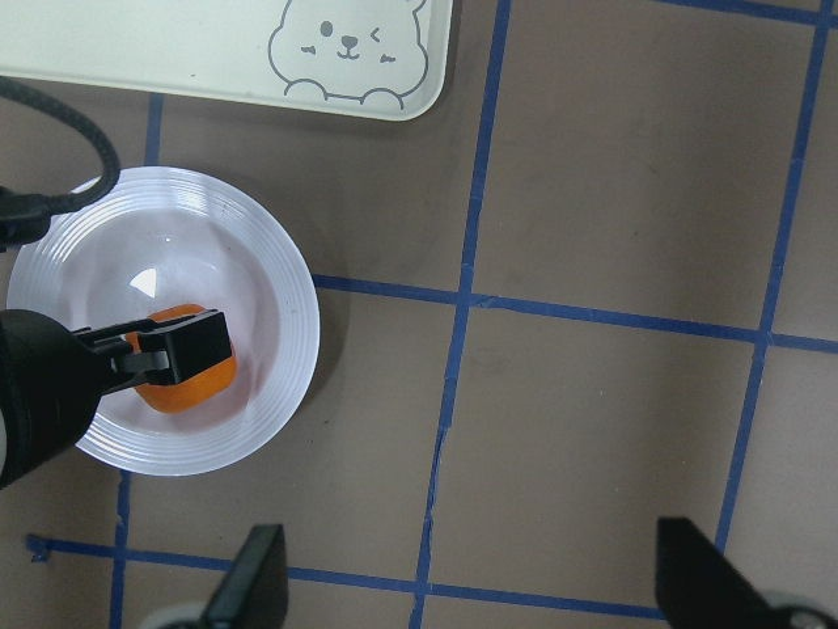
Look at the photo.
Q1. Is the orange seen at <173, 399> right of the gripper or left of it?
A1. left

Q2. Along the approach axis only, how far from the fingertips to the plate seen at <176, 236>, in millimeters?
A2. ~290 mm

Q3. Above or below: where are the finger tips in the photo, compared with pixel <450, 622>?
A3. above

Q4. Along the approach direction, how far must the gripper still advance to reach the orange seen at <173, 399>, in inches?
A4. ~9.6 in

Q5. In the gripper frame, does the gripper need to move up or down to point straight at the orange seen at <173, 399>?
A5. down

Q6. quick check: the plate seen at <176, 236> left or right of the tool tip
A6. left

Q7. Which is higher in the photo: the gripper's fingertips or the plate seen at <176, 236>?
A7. the plate seen at <176, 236>

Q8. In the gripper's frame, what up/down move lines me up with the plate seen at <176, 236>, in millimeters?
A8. up: 83 mm

